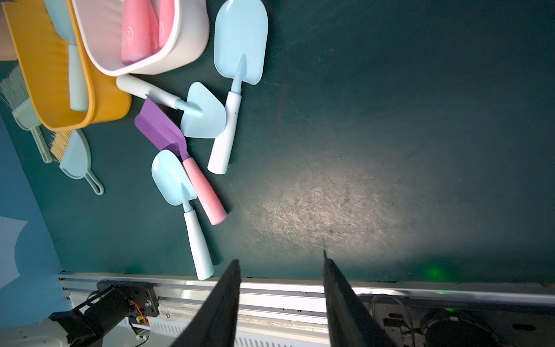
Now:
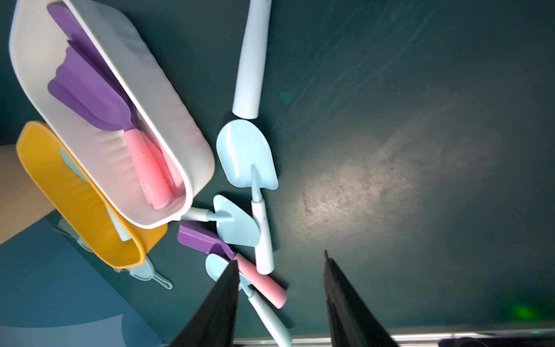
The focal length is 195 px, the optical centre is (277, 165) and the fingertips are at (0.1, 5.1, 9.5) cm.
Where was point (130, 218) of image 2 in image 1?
[94, 59]
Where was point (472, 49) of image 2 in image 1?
out of view
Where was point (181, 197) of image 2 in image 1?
[160, 50]
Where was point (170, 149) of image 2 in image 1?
out of view
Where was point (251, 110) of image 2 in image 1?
out of view
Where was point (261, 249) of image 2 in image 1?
[221, 142]
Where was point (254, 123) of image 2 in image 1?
[263, 2]
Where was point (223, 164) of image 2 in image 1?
[215, 43]
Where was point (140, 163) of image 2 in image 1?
[132, 7]
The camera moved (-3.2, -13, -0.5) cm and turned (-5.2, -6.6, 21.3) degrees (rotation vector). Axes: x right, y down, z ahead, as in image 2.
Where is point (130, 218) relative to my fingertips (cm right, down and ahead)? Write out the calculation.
In image 1: (94, 59)
Lens distortion: small, but non-square pixels can throw off triangulation
Depth by eye ≈ 27.0 cm
Right of the camera ≈ -20.3 cm
Down from the camera ≈ 6.9 cm
Offset = (right, down, depth) − fingertips = (-20.3, 6.9, 27.0) − (0.1, 5.1, 9.5) = (-20.4, 1.8, 17.5) cm
If I closed now, would that point be between the fingertips? no
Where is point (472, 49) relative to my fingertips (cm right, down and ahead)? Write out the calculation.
In image 1: out of view, so can't triangulate
Depth by eye ≈ 13.9 cm
Right of the camera ≈ 14.0 cm
Down from the camera ≈ -7.7 cm
Offset = (right, down, depth) − fingertips = (14.0, -7.7, 13.9) − (0.1, 5.1, 9.5) = (13.9, -12.8, 4.4) cm
If I closed now, would that point be between the fingertips? no
